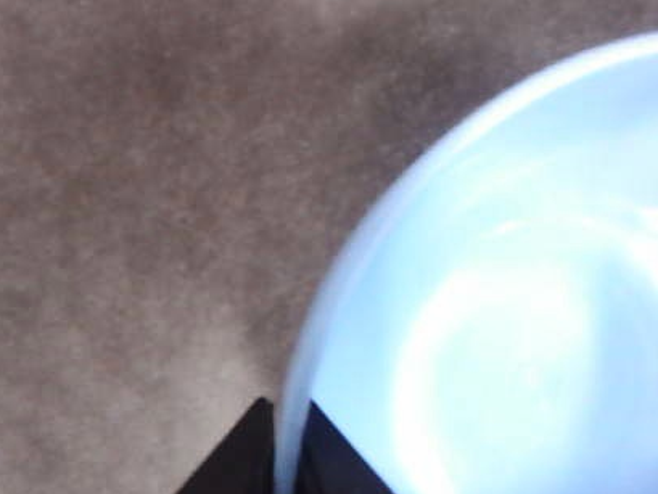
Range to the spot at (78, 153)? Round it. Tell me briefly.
Somewhere near 15 centimeters.
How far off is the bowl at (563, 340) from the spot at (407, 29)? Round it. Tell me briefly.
About 7 centimeters apart.
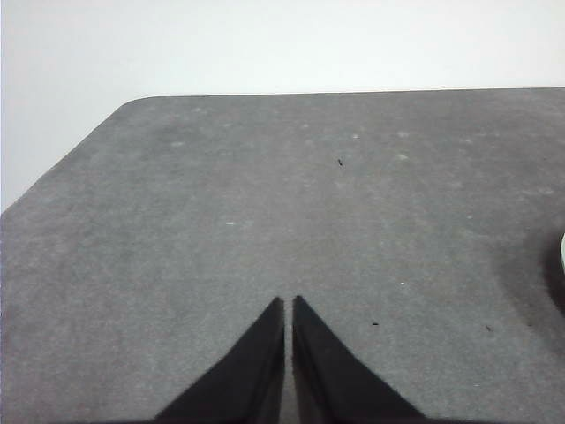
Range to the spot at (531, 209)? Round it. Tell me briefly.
Somewhere near 38 centimeters.
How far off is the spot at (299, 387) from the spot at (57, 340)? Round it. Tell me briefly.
About 22 centimeters apart.
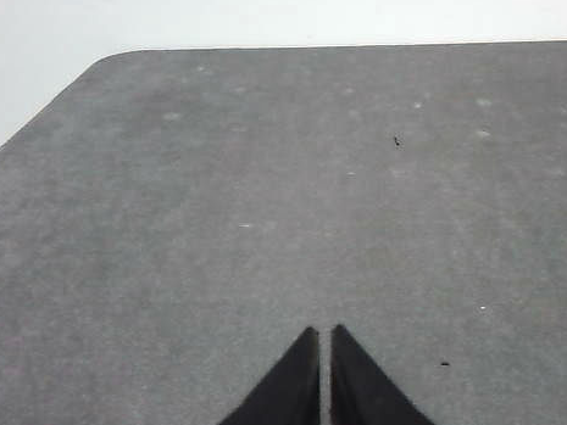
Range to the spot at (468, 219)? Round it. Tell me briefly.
Somewhere near 36 centimeters.
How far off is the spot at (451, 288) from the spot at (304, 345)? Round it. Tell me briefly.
About 22 centimeters apart.
